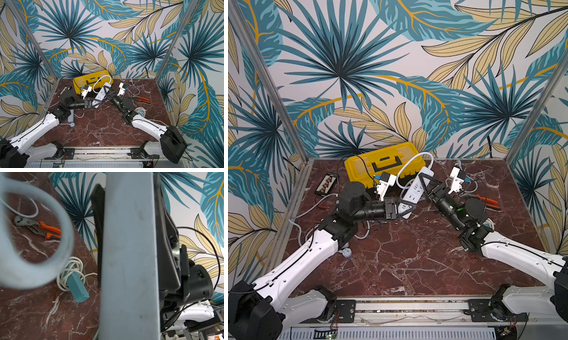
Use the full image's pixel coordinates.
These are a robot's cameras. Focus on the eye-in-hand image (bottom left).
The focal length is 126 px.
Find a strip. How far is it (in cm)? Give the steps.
Location: (129, 274)
Endpoints: (102, 270), (157, 270)
Size in pixels = 157 − 102 = 55 px
True size ≈ 2.6 cm
Depth = focal length × true size / size in pixels = 126 × 2.6 / 55 = 6.0 cm
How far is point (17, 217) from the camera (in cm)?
39.3
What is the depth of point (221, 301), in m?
0.71
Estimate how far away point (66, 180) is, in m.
0.67
